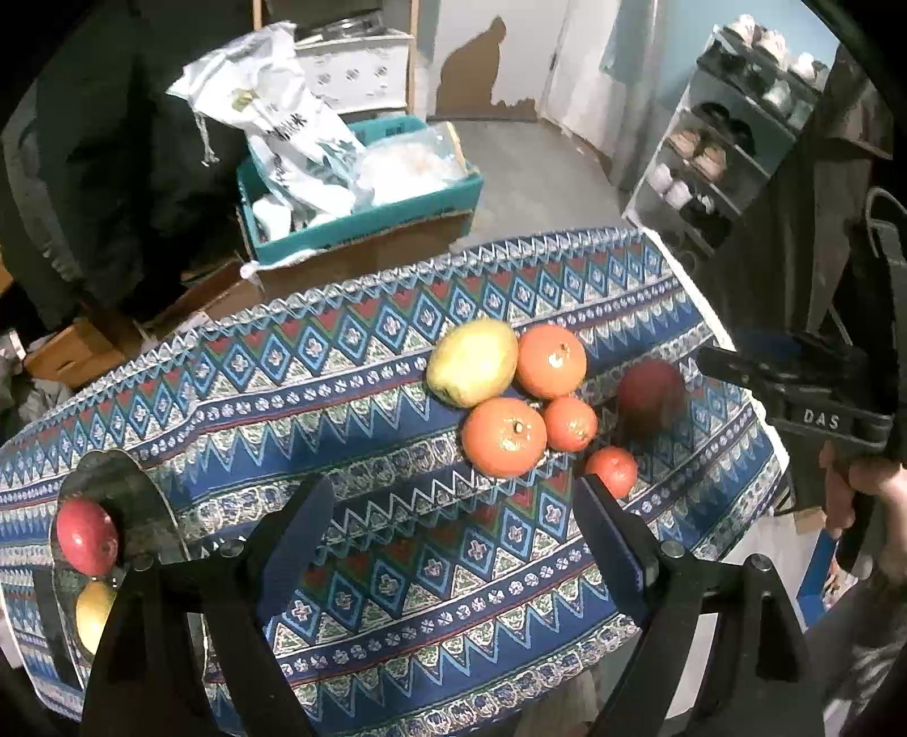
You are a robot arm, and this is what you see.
Operator: In the frame, which way do you look from the dark red fruit at pixel (651, 394) to find the teal crate at pixel (363, 210): down or up?
Robot: up
Operator: relative to the yellow-green fruit at pixel (474, 361), is the teal crate at pixel (363, 210) down or up in the photo
Robot: up
Operator: Going by the photo, to move the teal crate at pixel (363, 210) to where the dark red fruit at pixel (651, 394) is, would you go right or left?
Robot: right
Operator: To place the yellow-green fruit at pixel (474, 361) at the dark red fruit at pixel (651, 394), which direction across the image would it travel, left or right?
Robot: right
Operator: Given a maximum jaw aperture of 0.048 m, is the yellow-green fruit at pixel (474, 361) too wide to be grasped between the jaws? Reply YES or NO.
Robot: YES
Operator: compared to the dark red fruit at pixel (651, 394), is the teal crate at pixel (363, 210) farther from or closer to the camera?
Robot: farther
